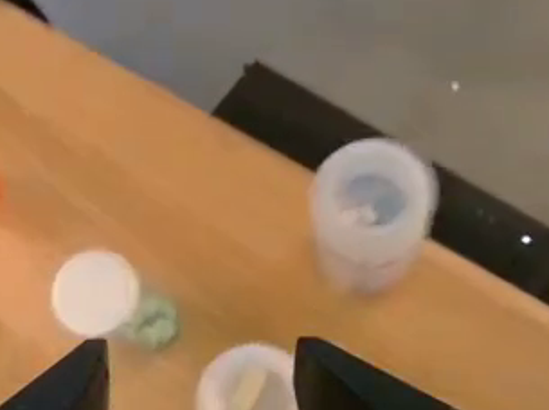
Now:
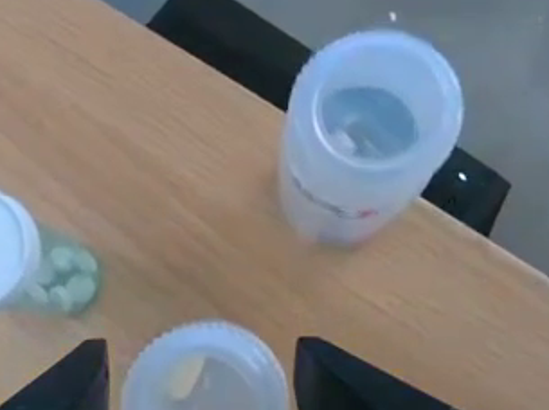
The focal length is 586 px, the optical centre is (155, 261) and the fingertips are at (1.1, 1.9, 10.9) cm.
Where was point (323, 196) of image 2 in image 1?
[345, 253]
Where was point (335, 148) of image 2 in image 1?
[346, 219]
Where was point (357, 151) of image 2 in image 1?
[362, 221]
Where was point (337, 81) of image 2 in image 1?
[343, 174]
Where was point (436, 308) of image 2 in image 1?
[451, 341]
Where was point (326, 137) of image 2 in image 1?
[339, 212]
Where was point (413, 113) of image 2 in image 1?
[398, 195]
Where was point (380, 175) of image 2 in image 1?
[383, 237]
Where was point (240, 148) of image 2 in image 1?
[286, 216]
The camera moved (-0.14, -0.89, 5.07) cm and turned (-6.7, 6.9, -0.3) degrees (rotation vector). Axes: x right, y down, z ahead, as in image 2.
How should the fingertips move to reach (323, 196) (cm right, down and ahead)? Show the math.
Match in image 1: (345, 253)
Lens distortion: small
With the camera's turn undone = (345, 253) rotated by (6.7, -6.9, 0.3) degrees = (271, 186)
Disparity in x = 271 - 323 = -52 px
Pixels from centre = 271 - 155 = 116 px
Depth = (focal length × move right - pixels from centre × move ahead) / disparity = (586 × (-0.14) - 116 × 5.07) / (-52) = (-82.04 - 588.12) / (-52) = -670.16 / (-52) = 12.9 cm
Right of the camera = (x - centre x) × depth / focal length = (323 - 155) × 12.9 / 586 = 3.7 cm
Down from the camera = (y - centre y) × depth / focal length = (196 - 261) × 12.9 / 586 = -1.4 cm
Offset = (right, down, depth) - fingertips = (3.7, -1.4, 12.9) - (1.1, 1.9, 10.9) = (2.6, -3.3, 2.0) cm
Would closing now pinch that exact spot? no
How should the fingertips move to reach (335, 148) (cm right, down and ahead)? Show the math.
Match in image 1: (346, 219)
Lens distortion: small
With the camera's turn undone = (346, 219) rotated by (6.7, -6.9, 0.3) degrees = (273, 152)
Disparity in x = 273 - 335 = -62 px
Pixels from centre = 273 - 155 = 118 px
Depth = (focal length × move right - pixels from centre × move ahead) / disparity = (586 × (-0.14) - 118 × 5.07) / (-62) = (-82.04 - 598.26) / (-62) = -680.3 / (-62) = 11.0 cm
Right of the camera = (x - centre x) × depth / focal length = (335 - 155) × 11.0 / 586 = 3.4 cm
Down from the camera = (y - centre y) × depth / focal length = (148 - 261) × 11.0 / 586 = -2.1 cm
Offset = (right, down, depth) - fingertips = (3.4, -2.1, 11.0) - (1.1, 1.9, 10.9) = (2.3, -4.0, 0.1) cm
Would closing now pinch that exact spot? no
